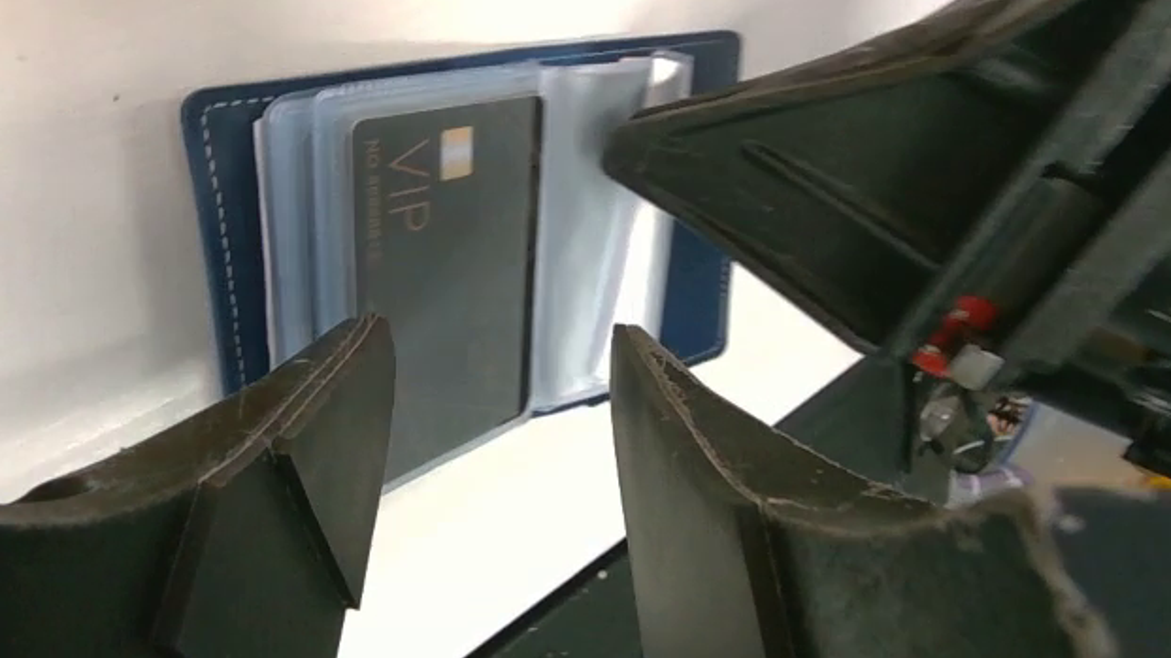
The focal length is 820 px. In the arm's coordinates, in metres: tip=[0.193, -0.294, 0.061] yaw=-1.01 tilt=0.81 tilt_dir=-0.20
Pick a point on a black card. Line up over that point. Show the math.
Black card: at (444, 161)
Where the gripper would land: (406, 276)
Error right in the picture ≈ 0.012 m
Error up in the picture ≈ 0.023 m
Picture right, in the arm's axes = (cos(yaw), sin(yaw)) = (cos(-1.01), sin(-1.01)) = (0.532, -0.847)
Picture up, in the arm's axes = (-sin(yaw), cos(yaw)) = (0.847, 0.532)
Move = error right × picture right + error up × picture up = 0.012 × (0.532, -0.847) + 0.023 × (0.847, 0.532) = (0.026, 0.002) m
Goal = tip + move = (0.193, -0.294) + (0.026, 0.002) = (0.219, -0.292) m
Distance to move = √(0.026² + 0.002²) = 0.026 m
Lined up to begin with (within 0.02 m)? 0.026 ≥ 0.02, so no
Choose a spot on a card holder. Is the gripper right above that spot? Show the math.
Card holder: at (221, 112)
Where the gripper would land: (406, 276)
Error right in the picture ≈ -0.032 m
Error up in the picture ≈ 0.038 m
Picture right, in the arm's axes = (cos(yaw), sin(yaw)) = (cos(-1.01), sin(-1.01)) = (0.532, -0.847)
Picture up, in the arm's axes = (-sin(yaw), cos(yaw)) = (0.847, 0.532)
Move = error right × picture right + error up × picture up = -0.032 × (0.532, -0.847) + 0.038 × (0.847, 0.532) = (0.015, 0.047) m
Goal = tip + move = (0.193, -0.294) + (0.015, 0.047) = (0.208, -0.247) m
Distance to move = √(0.015² + 0.047²) = 0.049 m
Lined up (within 0.02 m)? 0.049 ≥ 0.02, so no
